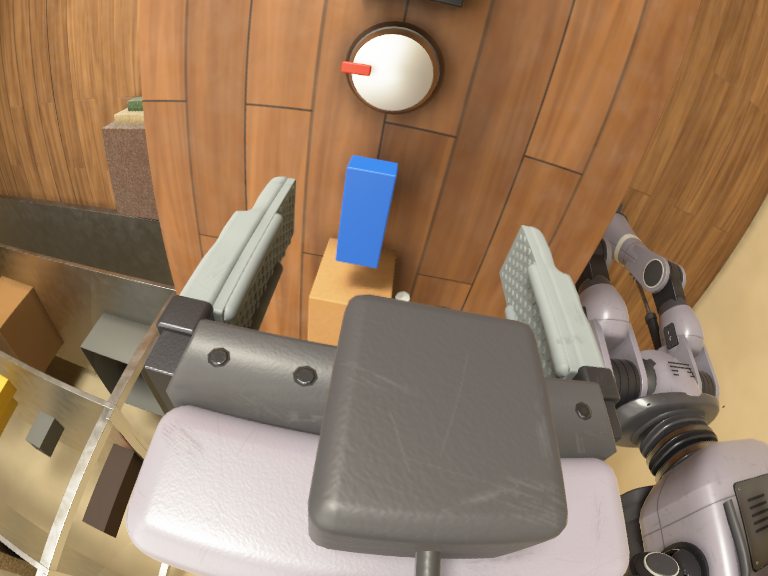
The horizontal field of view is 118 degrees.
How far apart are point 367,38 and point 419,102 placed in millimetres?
89

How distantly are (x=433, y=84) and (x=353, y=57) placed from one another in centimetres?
8.8

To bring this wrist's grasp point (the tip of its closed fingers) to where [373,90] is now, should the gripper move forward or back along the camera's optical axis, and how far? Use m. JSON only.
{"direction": "forward", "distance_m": 0.196}

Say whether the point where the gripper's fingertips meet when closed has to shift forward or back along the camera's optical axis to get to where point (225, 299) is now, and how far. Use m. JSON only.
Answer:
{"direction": "back", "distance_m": 0.064}

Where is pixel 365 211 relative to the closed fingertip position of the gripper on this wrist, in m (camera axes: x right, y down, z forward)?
(-0.028, -0.054, 0.227)

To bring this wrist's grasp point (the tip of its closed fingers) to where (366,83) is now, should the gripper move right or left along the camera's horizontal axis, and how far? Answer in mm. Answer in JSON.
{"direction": "left", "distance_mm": 27}

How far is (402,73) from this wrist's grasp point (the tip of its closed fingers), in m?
0.263

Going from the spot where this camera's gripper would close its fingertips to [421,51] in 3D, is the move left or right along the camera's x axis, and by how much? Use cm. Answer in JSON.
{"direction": "right", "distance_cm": 2.8}

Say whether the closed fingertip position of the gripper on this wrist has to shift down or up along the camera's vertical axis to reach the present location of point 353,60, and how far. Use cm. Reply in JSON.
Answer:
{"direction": "up", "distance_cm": 20.8}

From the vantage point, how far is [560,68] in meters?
0.350

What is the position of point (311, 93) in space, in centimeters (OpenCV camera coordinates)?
(-8.7, -23.4, 40.2)

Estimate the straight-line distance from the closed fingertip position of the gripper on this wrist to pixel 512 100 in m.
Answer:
0.335

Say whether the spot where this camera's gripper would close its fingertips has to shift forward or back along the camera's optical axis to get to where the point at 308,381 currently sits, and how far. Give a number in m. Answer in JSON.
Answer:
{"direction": "back", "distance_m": 0.088}

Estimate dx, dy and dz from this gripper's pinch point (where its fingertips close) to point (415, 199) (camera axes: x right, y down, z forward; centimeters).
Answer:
(3.3, -9.3, 33.3)

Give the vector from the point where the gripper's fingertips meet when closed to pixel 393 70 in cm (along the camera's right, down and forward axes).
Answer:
(0.1, -19.5, 17.8)

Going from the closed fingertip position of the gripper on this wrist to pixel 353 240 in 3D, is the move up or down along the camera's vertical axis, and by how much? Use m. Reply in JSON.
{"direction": "up", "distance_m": 0.027}

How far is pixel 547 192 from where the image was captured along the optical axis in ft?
1.509

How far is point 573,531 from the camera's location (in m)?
0.051

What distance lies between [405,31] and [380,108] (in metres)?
0.089

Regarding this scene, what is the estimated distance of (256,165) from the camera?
471 mm
